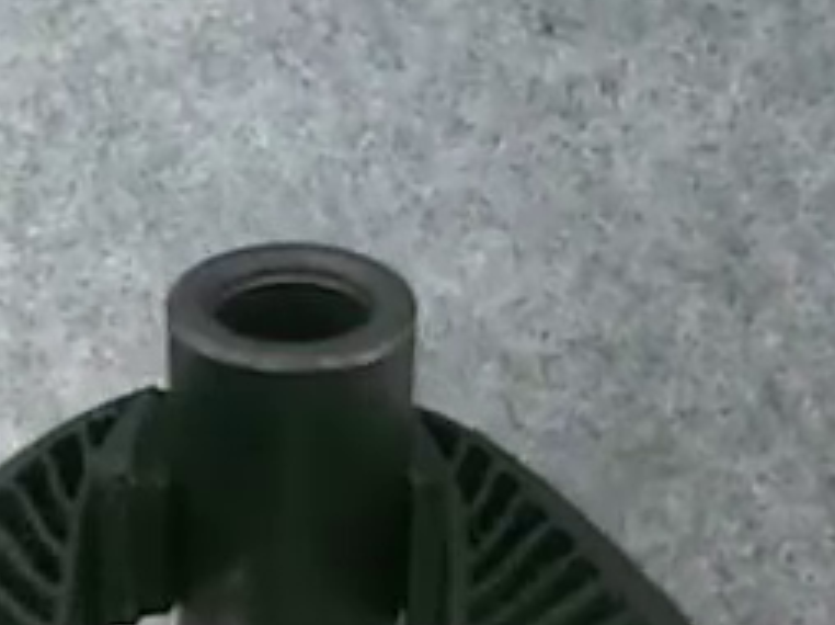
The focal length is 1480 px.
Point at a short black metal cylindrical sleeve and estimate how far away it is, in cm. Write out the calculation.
Location: (287, 416)
Edge pixels: (172, 491), (405, 491)
Span in pixels = 405 - 172 = 233 px
True span ≈ 1.9 cm
Distance = focal length * true span / span in pixels = 1480 * 1.9 / 233 = 12.1 cm
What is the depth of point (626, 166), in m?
0.23
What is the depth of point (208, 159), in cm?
23.9
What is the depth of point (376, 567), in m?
0.12
